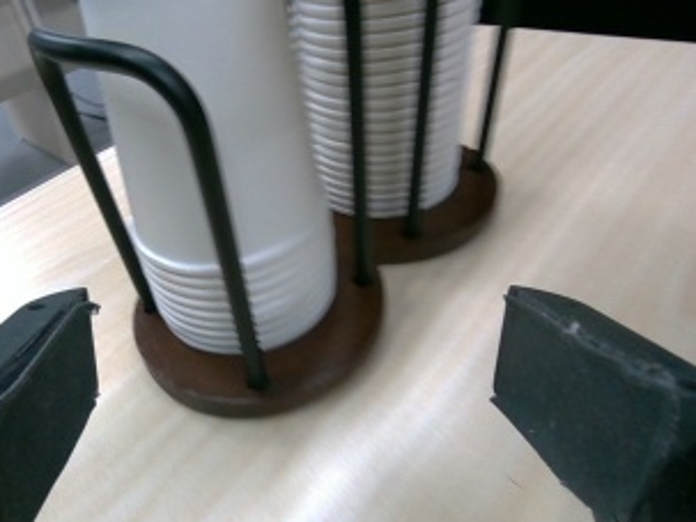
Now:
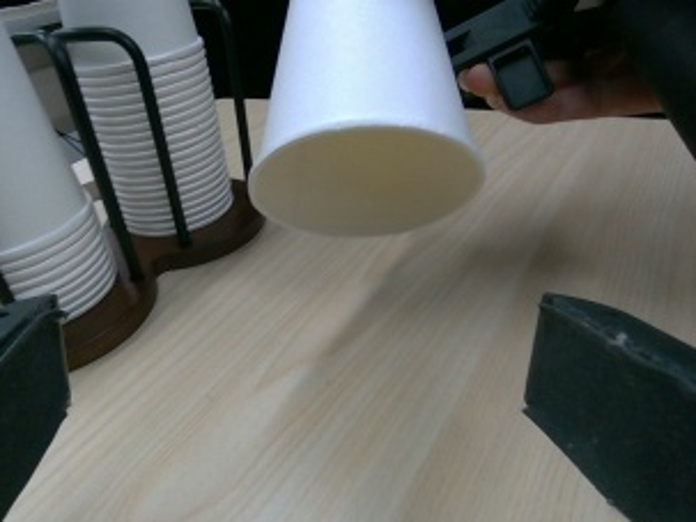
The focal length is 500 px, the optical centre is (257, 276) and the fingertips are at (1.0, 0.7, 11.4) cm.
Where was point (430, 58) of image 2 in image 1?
out of view
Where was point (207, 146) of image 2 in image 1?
[455, 98]
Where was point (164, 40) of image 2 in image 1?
out of view
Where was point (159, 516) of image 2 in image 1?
out of view
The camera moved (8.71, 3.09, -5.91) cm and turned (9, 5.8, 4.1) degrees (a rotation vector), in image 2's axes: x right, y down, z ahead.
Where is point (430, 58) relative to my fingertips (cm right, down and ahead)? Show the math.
Match in image 1: out of view, so can't triangulate
Depth ~ 15.4 cm
Right of the camera = (x - centre x) * depth / focal length = (430 - 257) * 15.4 / 500 = 5.3 cm
Down from the camera = (y - centre y) * depth / focal length = (58 - 276) * 15.4 / 500 = -6.7 cm
Offset = (right, down, depth) - fingertips = (5.3, -6.7, 15.4) - (1.0, 0.7, 11.4) = (4.3, -7.4, 4.0) cm
Would the fingertips close on that exact spot? no
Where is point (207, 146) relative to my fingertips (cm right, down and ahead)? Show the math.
Match in image 1: (455, 98)
Lens distortion: small
Corrected for the turn = (455, 98) rotated by (-9, -5.8, -4.1) degrees = (382, 176)
Shift in x = 382 - 207 = 175 px
Pixels from centre = 382 - 257 = 125 px
Depth = (focal length * move right - pixels from centre * move ahead) / shift = (500 * 8.71 - 125 * (-5.91)) / 175 = (4355 - (-738.75)) / 175 = 5093.75 / 175 = 29.1 cm
Right of the camera = (x - centre x) * depth / focal length = (207 - 257) * 29.1 / 500 = -2.9 cm
Down from the camera = (y - centre y) * depth / focal length = (146 - 276) * 29.1 / 500 = -7.6 cm
Offset = (right, down, depth) - fingertips = (-2.9, -7.6, 29.1) - (1.0, 0.7, 11.4) = (-3.9, -8.3, 17.7) cm
Would the fingertips close on that exact spot? no
